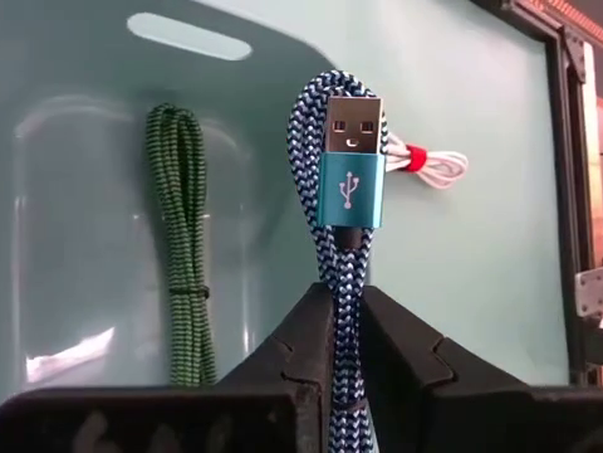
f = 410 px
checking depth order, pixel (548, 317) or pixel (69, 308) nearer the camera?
pixel (69, 308)
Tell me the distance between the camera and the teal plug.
3.9 inches
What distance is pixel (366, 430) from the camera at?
3.6 inches
